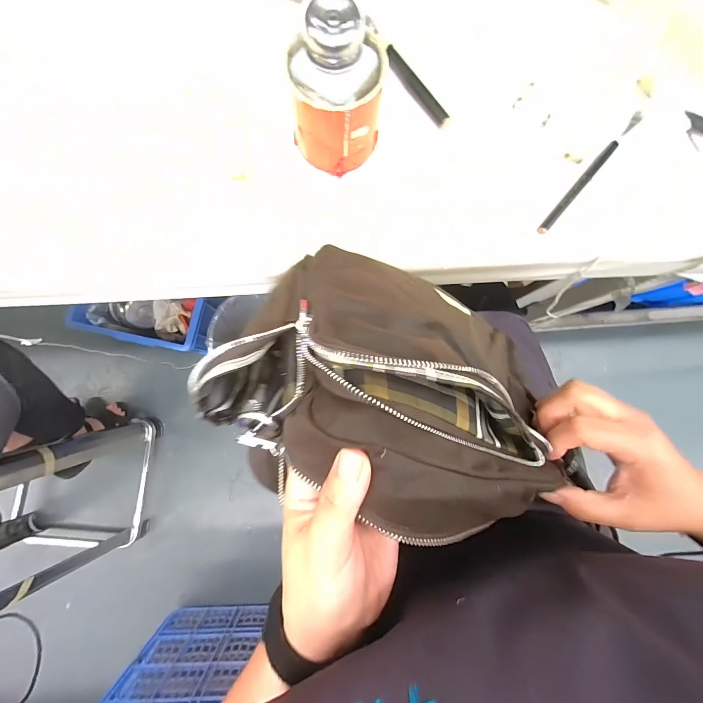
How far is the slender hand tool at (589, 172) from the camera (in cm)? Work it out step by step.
Edge pixels: (641, 111), (539, 233)
Physical span across the view ≈ 14.5 cm
Span in the image = √((641 − 539)² + (233 − 111)²) = 159 px
Focal length ≈ 310 px
Depth = focal length × physical span ÷ span in the image = 310 × 14.5 ÷ 159 = 28.3 cm
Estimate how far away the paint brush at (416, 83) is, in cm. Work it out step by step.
Edge pixels: (386, 51), (445, 123)
Physical span across the view ≈ 9.2 cm
Span in the image = √((445 − 386)² + (123 − 51)²) = 93 px
Depth = focal length × physical span ÷ span in the image = 310 × 9.2 ÷ 93 = 30.7 cm
